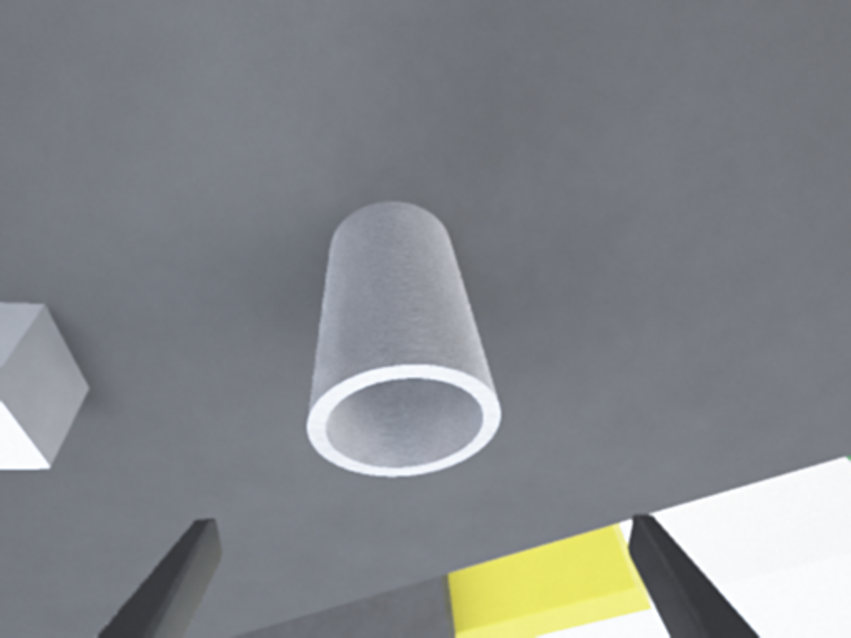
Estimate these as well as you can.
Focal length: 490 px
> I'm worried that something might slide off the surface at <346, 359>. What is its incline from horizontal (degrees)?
88
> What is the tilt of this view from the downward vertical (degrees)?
45
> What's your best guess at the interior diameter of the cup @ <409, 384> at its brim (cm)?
4.3
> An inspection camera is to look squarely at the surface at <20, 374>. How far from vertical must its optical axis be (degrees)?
90
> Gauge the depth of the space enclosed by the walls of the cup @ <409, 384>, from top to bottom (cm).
7.5
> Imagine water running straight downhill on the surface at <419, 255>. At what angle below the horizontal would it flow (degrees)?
88
